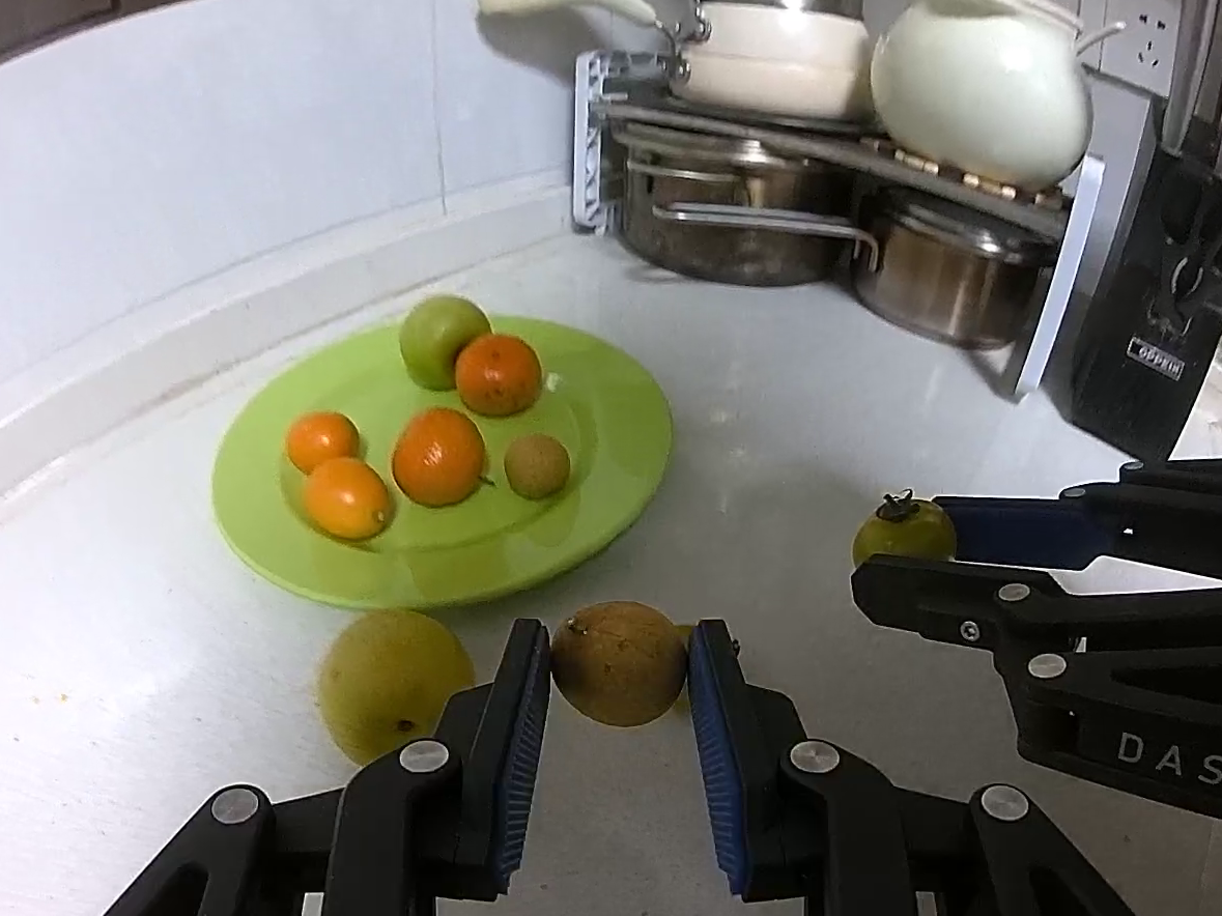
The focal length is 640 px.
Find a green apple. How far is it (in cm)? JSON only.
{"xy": [442, 340], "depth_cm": 31.5}
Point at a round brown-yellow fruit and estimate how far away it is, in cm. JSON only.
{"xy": [618, 661], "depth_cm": 11.6}
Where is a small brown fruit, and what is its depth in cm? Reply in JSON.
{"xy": [538, 464], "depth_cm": 26.4}
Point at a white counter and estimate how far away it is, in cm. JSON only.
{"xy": [833, 436], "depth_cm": 32.7}
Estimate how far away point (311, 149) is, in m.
0.355
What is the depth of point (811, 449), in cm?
31.8
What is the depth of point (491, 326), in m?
0.336
